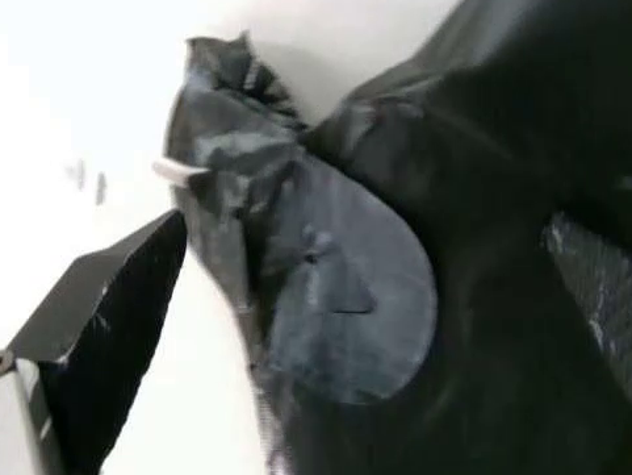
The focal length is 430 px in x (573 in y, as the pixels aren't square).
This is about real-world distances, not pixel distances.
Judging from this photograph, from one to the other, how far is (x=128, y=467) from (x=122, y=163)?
0.553 feet

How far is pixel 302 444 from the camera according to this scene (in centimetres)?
15.8

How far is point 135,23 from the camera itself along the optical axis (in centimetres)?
18.7

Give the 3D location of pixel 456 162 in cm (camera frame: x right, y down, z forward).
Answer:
(3.9, -1.6, 11.9)

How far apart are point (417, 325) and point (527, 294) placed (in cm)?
3.2

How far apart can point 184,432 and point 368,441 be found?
0.159m

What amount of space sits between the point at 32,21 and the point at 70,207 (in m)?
0.073

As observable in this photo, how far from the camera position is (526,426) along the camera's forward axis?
0.130m

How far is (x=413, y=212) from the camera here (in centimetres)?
12.6

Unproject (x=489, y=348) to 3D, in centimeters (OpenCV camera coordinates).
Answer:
(5.2, 2.5, 12.8)

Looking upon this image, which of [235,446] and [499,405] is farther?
[235,446]

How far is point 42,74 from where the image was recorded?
209 millimetres

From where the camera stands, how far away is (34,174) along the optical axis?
232 mm

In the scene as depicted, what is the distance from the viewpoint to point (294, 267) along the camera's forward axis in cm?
14.6

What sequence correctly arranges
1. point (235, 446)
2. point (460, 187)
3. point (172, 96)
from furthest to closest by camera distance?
point (235, 446)
point (172, 96)
point (460, 187)

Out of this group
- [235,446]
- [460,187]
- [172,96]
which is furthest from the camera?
[235,446]

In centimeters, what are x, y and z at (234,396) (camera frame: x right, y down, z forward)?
(-4.7, 6.8, 24.6)

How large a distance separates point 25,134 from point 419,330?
0.715 feet

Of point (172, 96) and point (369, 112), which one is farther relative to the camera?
point (172, 96)

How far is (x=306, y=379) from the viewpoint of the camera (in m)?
0.150

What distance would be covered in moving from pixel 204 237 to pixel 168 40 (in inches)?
2.90

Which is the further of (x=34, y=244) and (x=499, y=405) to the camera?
(x=34, y=244)

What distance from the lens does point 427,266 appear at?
0.127 m
